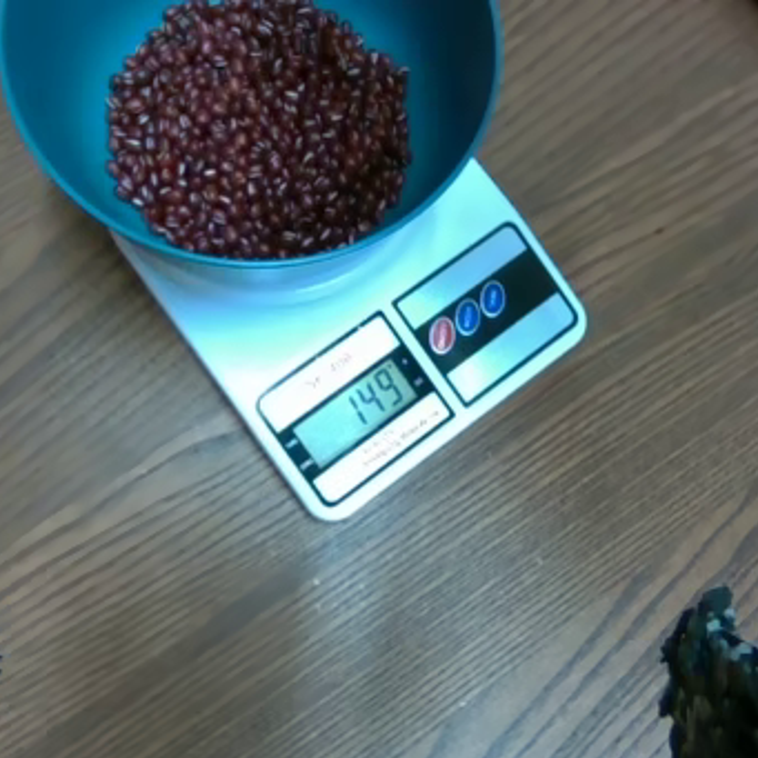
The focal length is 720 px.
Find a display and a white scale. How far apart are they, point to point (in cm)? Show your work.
Display: at (354, 414), depth: about 30.3 cm
White scale: at (363, 347), depth: about 30.5 cm
Difference in the image plane: about 2.8 cm
Depth difference = 30.5 - 30.3 = 0.2 cm
Distance = sqrt(difference in the image plane^2 + depth difference^2) = sqrt(2.8^2 + 0.2^2) = 2.8 cm
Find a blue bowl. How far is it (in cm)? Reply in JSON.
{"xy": [67, 41], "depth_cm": 26.2}
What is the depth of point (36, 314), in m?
0.32
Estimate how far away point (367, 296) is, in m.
0.31
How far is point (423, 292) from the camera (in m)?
0.31
